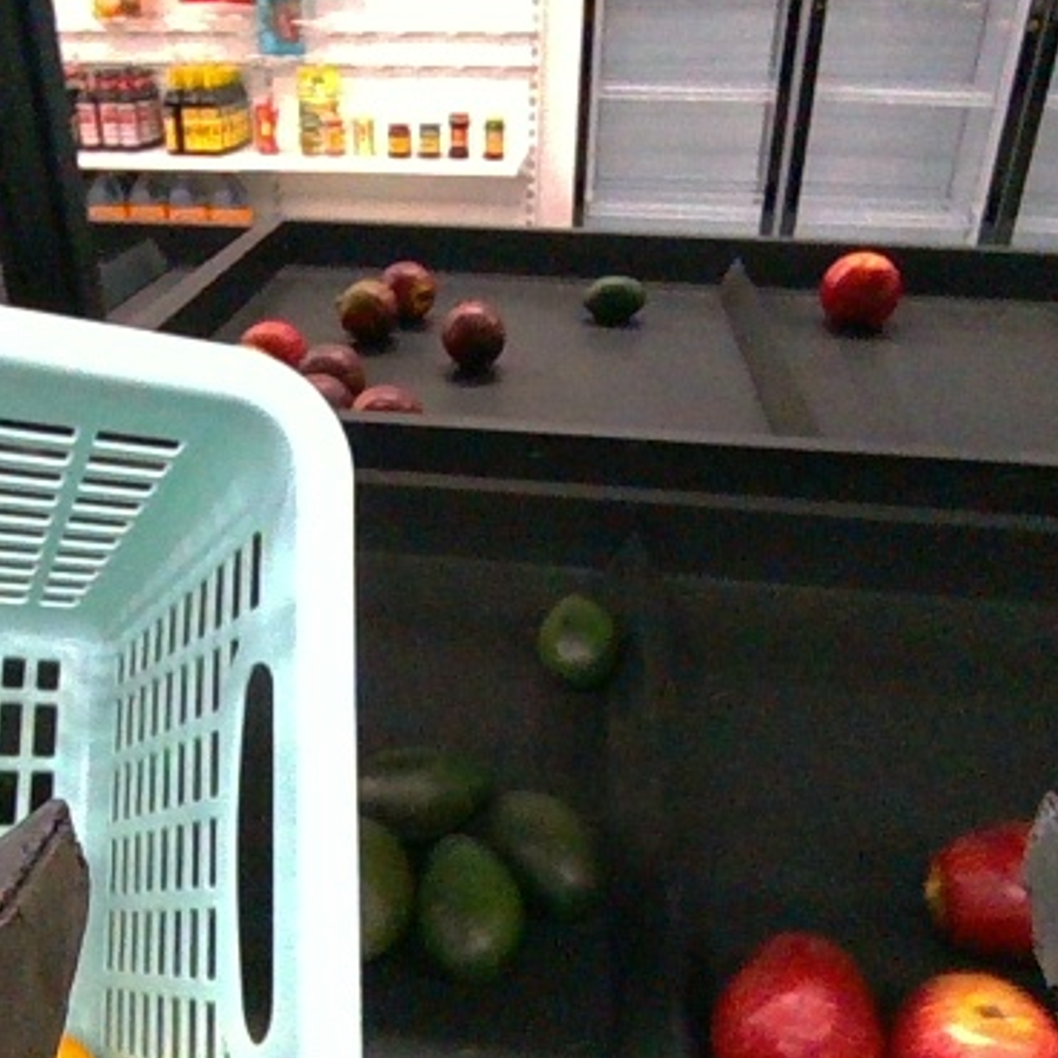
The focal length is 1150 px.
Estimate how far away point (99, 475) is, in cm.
35.4
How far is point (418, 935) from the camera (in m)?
0.63
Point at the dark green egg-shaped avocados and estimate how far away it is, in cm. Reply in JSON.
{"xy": [475, 907], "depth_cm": 62.8}
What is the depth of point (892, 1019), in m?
0.58
